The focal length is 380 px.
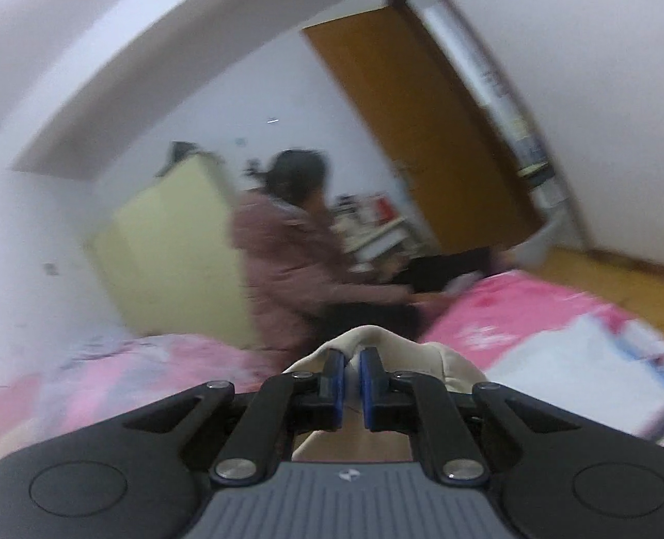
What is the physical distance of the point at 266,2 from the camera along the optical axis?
2.39m

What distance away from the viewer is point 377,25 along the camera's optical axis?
2.29 meters

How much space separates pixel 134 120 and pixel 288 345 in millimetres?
2624

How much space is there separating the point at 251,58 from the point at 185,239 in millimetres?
1407

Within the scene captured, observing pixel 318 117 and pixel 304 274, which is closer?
pixel 304 274

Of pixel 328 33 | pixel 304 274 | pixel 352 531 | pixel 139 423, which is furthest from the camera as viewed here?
pixel 328 33

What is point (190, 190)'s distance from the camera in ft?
7.89

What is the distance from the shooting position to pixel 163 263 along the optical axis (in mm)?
2506

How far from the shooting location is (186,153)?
2.45 m

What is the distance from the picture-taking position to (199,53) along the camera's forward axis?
251.7 cm

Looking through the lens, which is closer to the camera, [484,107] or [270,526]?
[270,526]

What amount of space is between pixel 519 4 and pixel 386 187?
158.8cm

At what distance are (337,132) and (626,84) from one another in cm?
196.4

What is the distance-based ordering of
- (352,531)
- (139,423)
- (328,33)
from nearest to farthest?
(352,531) → (139,423) → (328,33)

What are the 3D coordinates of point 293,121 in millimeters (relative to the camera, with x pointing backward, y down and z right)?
(-2564, -1037, -281)

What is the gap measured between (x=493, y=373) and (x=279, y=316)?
2.099 feet

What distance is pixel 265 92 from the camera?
2543mm

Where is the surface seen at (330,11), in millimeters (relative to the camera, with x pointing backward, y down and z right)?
(-2379, -1901, -38)

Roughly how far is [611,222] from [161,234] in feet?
8.72

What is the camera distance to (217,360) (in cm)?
136.4

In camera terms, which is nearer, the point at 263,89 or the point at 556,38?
the point at 556,38

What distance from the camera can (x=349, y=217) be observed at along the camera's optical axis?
2.38m

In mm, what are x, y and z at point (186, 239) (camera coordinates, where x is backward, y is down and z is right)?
(-2465, -202, -981)
